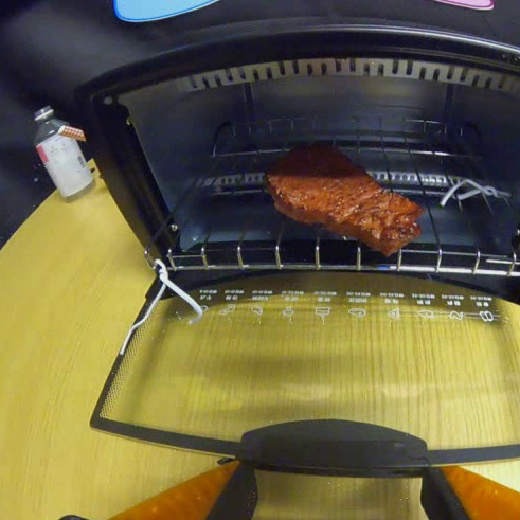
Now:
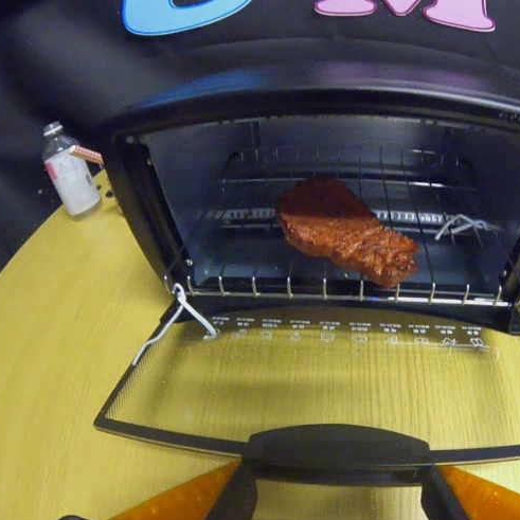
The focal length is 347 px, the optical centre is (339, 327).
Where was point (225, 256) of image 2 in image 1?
[213, 225]
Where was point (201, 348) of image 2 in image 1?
[188, 329]
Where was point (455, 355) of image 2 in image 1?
[466, 326]
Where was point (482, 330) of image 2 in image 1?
[493, 301]
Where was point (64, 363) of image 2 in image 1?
[49, 347]
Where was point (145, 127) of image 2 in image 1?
[124, 85]
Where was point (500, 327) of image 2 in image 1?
[513, 298]
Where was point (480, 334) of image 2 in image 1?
[490, 305]
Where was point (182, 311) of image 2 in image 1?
[166, 289]
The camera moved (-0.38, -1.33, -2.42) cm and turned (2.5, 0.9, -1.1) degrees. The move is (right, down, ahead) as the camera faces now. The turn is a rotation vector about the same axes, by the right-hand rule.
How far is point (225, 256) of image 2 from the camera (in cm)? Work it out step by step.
In image 1: (213, 225)
Lens distortion: too large to triangulate
Depth by eye ≈ 28.8 cm
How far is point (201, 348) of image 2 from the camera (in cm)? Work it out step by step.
In image 1: (188, 329)
Lens distortion: too large to triangulate
Depth by eye ≈ 25.8 cm
